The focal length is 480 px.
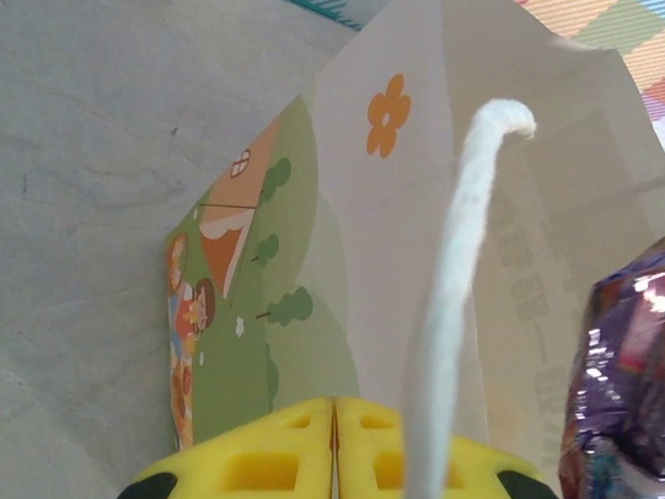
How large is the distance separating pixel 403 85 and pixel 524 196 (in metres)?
0.11

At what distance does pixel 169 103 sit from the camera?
0.39 m

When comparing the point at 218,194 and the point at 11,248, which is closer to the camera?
the point at 218,194

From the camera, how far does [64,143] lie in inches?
13.17

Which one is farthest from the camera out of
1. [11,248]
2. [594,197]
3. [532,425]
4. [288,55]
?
[288,55]

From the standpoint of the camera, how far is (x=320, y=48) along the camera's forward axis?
1.616ft

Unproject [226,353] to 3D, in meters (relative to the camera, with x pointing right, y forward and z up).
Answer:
(-0.047, 0.215, -0.046)

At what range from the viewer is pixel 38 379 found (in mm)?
284

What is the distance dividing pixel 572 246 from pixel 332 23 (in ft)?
1.31

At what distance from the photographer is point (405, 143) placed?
14.0 cm

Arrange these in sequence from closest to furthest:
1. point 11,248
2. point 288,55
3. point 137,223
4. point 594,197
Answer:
point 594,197
point 11,248
point 137,223
point 288,55

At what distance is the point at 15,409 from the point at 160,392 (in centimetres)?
8.0

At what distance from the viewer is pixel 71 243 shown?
317 mm

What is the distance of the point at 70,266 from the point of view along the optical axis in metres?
0.31

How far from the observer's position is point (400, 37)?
0.15 m

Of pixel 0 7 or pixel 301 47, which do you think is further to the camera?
pixel 301 47

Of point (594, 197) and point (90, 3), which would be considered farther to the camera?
point (90, 3)

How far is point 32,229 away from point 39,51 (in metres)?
0.14

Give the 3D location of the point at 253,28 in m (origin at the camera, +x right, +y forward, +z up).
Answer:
(-0.075, 0.457, 0.212)

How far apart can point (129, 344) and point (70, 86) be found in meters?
0.20

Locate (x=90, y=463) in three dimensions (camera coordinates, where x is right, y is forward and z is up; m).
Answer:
(-0.142, 0.283, -0.126)

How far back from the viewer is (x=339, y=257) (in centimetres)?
15.8

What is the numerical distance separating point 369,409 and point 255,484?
0.02 m
